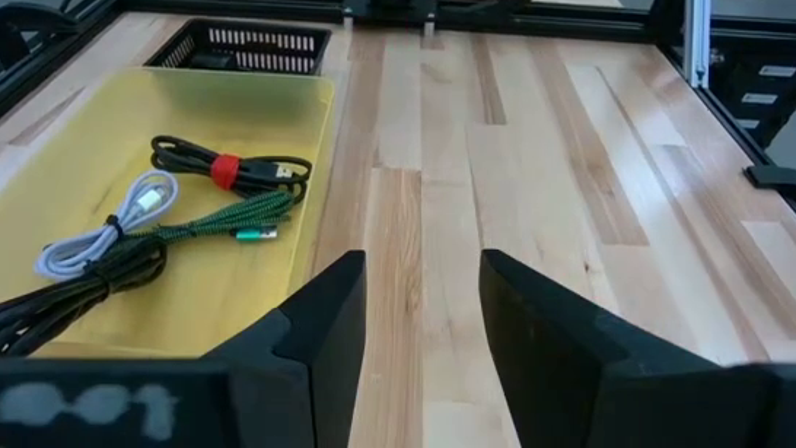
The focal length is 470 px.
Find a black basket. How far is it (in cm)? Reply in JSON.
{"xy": [215, 45], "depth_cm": 49.2}
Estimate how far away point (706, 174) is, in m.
0.432
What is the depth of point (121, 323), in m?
0.294
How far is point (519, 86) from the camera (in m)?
0.535
